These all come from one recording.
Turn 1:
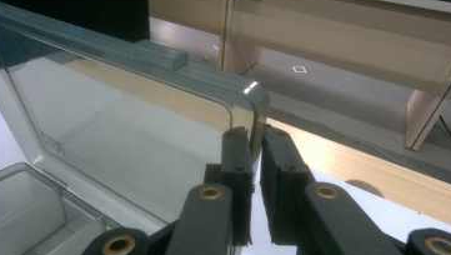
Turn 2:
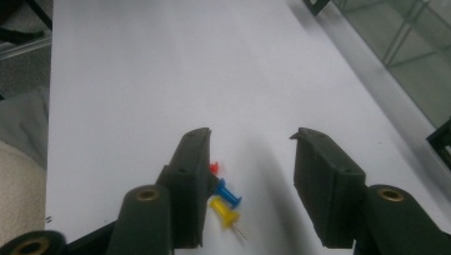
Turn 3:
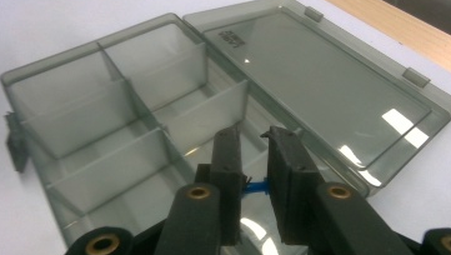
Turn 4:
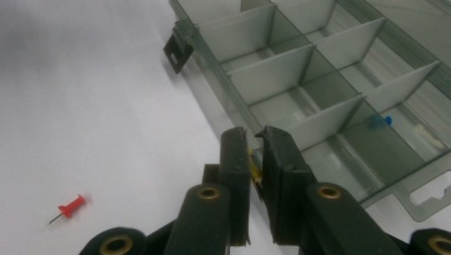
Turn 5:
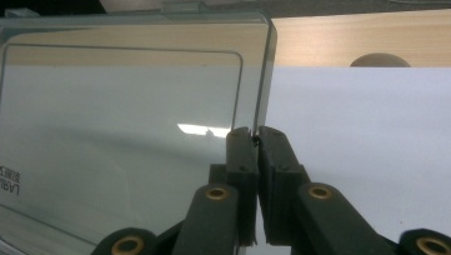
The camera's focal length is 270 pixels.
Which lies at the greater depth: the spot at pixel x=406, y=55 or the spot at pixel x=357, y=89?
The spot at pixel x=406, y=55.
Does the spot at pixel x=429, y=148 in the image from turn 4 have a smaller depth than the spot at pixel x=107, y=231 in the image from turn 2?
No.
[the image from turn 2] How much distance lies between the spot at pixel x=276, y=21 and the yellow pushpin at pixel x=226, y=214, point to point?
0.4 feet.
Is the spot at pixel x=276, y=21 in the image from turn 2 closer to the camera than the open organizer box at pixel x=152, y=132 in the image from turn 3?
No.
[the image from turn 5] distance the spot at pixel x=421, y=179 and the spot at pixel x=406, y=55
0.4 feet.
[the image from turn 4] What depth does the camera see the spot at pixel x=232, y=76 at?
0.5 feet.
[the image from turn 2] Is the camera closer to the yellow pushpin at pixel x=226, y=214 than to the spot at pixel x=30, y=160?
Yes.
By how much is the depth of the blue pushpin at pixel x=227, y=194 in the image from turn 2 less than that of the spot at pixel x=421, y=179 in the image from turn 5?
0.1 feet.
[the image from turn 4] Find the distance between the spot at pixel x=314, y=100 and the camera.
0.7 feet.
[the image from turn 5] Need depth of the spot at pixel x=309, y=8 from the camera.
4.3 feet.
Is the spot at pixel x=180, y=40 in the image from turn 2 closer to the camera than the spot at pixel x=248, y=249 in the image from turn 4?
No.
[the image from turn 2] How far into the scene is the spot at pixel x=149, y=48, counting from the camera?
0.6 feet.
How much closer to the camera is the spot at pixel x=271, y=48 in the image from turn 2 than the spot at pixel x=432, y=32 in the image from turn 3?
0.5 feet.
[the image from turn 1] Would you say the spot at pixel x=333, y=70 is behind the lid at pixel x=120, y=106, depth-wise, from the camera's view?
Yes.
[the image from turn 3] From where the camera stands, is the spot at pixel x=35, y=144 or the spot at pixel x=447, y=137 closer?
The spot at pixel x=35, y=144.
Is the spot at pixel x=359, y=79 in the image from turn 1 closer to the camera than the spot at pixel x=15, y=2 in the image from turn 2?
No.
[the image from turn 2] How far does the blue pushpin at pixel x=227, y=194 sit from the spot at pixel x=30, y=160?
0.5 feet.
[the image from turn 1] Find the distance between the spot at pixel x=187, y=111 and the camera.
0.5 feet.
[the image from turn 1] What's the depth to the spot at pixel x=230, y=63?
5.7 feet.
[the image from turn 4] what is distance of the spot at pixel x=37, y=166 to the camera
0.6 feet.
